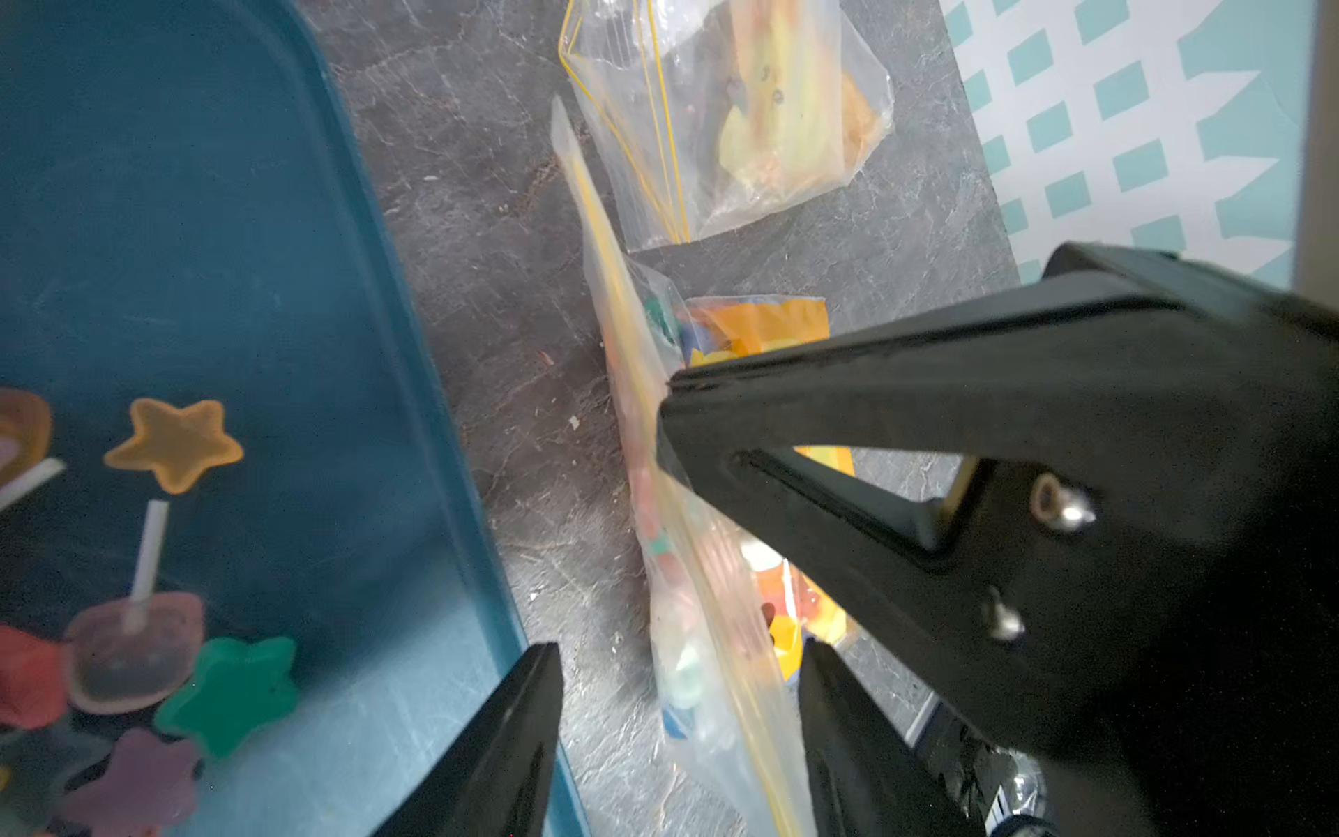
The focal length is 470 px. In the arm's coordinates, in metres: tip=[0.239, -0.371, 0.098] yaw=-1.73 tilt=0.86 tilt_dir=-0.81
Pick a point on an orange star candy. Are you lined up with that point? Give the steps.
Orange star candy: at (178, 443)
Where the gripper would land if lowered vertically: (536, 597)
Gap right in the image: about -0.092 m
Gap up in the image: about 0.044 m
Image right, in the arm's axes = (cos(yaw), sin(yaw)) = (cos(-1.73), sin(-1.73)) = (-0.159, -0.987)
Image up, in the arm's axes = (-sin(yaw), cos(yaw)) = (0.987, -0.159)
Move = gap right * image right + gap up * image up = -0.092 * (-0.159, -0.987) + 0.044 * (0.987, -0.159) = (0.058, 0.084) m
Target = tip + move = (0.239, -0.371) + (0.058, 0.084) = (0.297, -0.287) m
Length of the move = sqrt(0.058^2 + 0.084^2) = 0.102 m
Lined up (within 0.02 m)? 0.102 >= 0.02, so no
